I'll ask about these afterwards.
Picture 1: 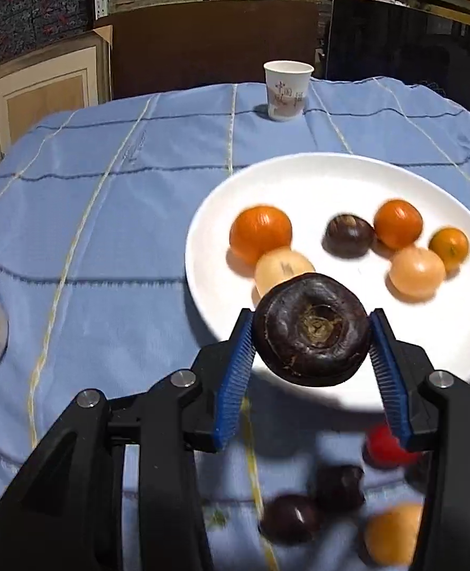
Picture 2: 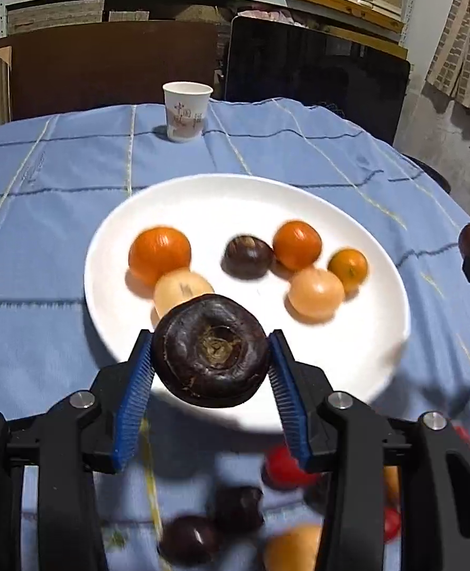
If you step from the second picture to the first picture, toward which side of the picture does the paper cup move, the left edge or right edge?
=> Right edge.
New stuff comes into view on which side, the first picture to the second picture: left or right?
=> Right.
